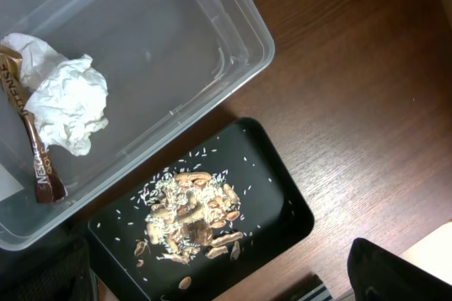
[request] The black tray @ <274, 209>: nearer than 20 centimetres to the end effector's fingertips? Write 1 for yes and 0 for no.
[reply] 0
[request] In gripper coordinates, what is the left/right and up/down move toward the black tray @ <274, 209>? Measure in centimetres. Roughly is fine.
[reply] Move 8 centimetres right and 17 centimetres down.
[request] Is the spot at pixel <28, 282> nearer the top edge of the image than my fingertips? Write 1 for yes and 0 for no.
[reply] 0.
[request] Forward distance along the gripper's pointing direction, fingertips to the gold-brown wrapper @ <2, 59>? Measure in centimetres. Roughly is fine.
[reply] Close to 21 centimetres.
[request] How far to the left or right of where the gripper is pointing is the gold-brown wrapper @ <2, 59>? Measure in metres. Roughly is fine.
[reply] Maybe 0.21 metres left.
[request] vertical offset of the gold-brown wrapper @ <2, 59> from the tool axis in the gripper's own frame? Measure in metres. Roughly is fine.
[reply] Shift 0.04 metres up.
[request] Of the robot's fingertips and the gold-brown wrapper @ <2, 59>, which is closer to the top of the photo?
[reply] The gold-brown wrapper @ <2, 59> is nearer the top of the photo than the robot's fingertips.
